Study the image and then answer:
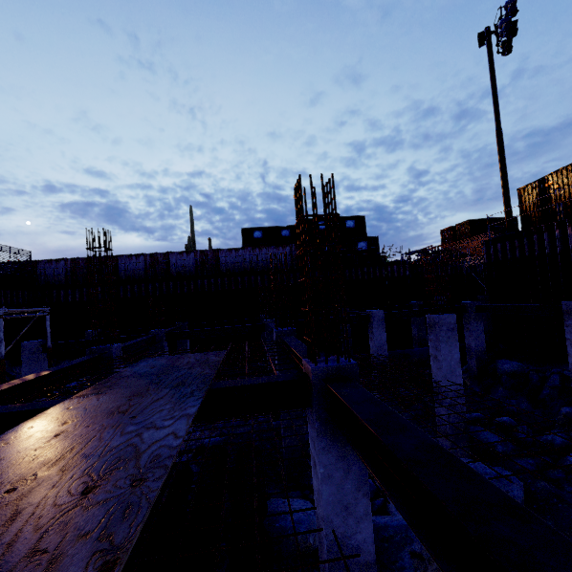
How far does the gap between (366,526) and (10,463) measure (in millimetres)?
3792

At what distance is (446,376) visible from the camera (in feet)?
30.6

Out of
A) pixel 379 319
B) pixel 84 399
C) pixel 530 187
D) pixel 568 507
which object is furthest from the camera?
pixel 530 187

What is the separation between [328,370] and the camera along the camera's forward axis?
3.83 m

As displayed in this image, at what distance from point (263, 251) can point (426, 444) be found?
80.5ft

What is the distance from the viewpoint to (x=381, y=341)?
14340mm

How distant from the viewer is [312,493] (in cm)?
774

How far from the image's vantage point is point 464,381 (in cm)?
1691

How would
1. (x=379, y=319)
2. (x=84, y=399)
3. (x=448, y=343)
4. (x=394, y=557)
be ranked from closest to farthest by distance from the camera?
(x=84, y=399) → (x=394, y=557) → (x=448, y=343) → (x=379, y=319)

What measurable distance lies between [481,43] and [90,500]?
78.5 ft

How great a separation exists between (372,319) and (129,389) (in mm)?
12094

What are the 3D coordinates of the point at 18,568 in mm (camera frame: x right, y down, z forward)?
(-1066, 1127, 1205)

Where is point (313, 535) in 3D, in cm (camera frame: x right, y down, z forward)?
(49, 448, 548)

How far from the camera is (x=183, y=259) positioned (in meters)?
23.1

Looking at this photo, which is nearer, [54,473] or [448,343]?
[54,473]

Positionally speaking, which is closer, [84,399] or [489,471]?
[84,399]

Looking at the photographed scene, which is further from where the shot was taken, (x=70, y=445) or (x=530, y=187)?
(x=530, y=187)

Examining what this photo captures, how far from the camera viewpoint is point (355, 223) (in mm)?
29859

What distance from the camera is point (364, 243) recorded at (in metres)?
27.3

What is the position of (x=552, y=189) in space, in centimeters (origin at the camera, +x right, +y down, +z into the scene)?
(1262, -455, 1466)

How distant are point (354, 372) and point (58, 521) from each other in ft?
10.2

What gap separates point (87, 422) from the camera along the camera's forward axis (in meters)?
2.80

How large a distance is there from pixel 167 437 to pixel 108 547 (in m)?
1.07
